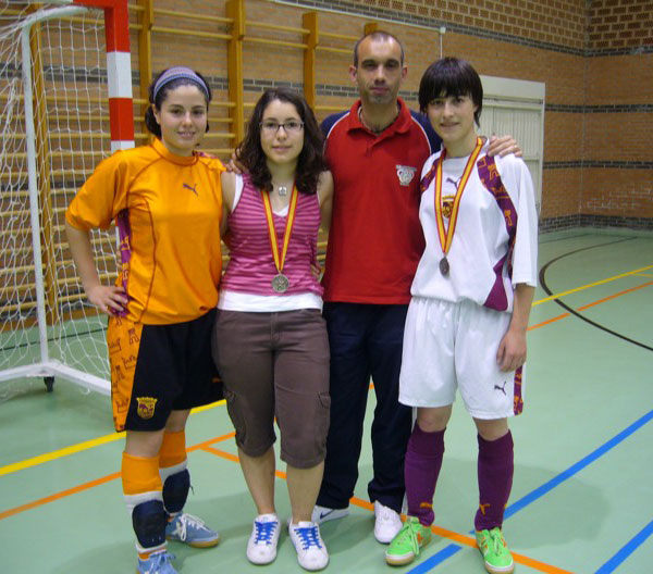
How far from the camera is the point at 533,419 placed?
4.04 m

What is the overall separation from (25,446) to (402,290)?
2.27 metres

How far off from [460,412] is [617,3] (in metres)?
10.9

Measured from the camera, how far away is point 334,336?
269 cm

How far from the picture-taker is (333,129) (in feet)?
8.86

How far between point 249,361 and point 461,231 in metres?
0.83

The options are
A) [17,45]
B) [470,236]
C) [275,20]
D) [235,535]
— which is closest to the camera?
[470,236]

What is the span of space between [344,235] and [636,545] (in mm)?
1584

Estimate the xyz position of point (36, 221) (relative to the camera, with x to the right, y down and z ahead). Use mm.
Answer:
(-1783, -405, 4473)

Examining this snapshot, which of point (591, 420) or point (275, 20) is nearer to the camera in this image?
point (591, 420)

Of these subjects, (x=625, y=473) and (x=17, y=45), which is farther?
(x=17, y=45)

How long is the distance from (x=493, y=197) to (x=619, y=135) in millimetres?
11811

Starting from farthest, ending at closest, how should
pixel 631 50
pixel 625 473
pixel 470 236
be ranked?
pixel 631 50 > pixel 625 473 > pixel 470 236

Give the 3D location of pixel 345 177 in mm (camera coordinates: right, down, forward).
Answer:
(68, -391, 2602)

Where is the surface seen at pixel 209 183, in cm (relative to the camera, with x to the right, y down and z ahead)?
(-39, -35, 242)

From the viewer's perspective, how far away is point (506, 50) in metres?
11.1

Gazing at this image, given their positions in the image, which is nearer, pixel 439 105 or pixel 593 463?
pixel 439 105

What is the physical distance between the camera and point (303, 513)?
103 inches

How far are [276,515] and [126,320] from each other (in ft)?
3.16

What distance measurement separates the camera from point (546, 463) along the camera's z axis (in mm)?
3465

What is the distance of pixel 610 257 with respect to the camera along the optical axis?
395 inches

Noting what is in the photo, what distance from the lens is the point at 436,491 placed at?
318cm

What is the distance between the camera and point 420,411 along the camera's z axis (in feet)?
8.51
